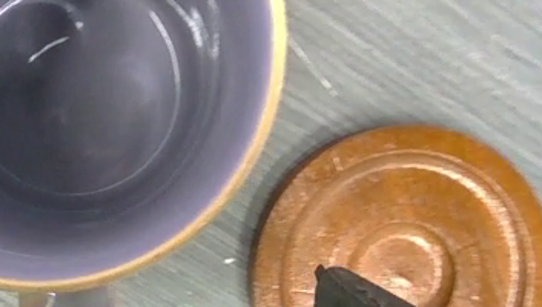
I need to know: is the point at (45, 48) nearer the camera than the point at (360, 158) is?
Yes

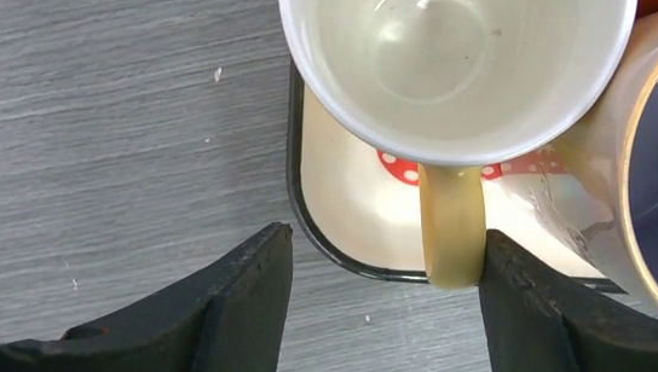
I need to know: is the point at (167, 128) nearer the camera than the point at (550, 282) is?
No

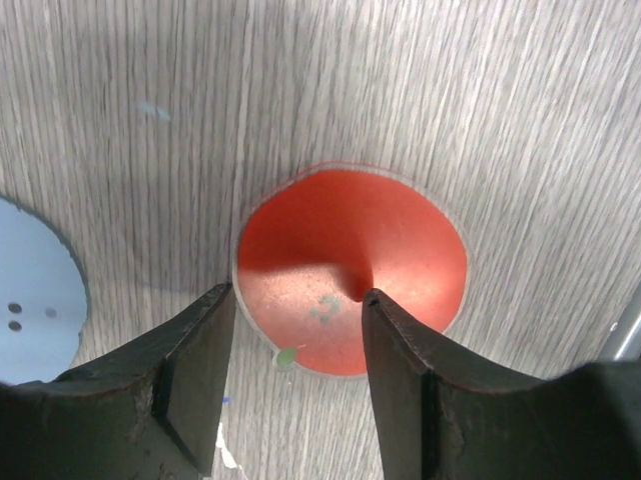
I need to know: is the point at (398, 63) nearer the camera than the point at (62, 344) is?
Yes

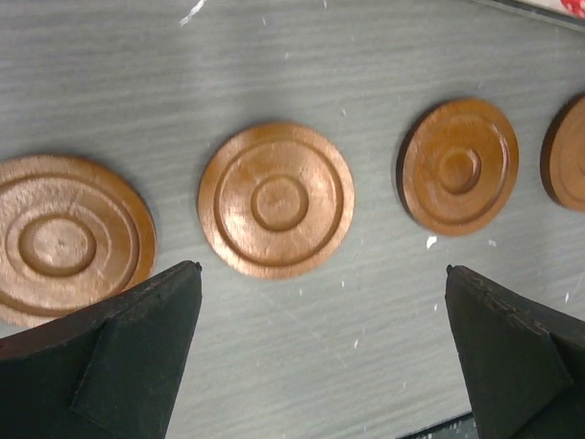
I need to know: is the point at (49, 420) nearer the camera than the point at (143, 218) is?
Yes

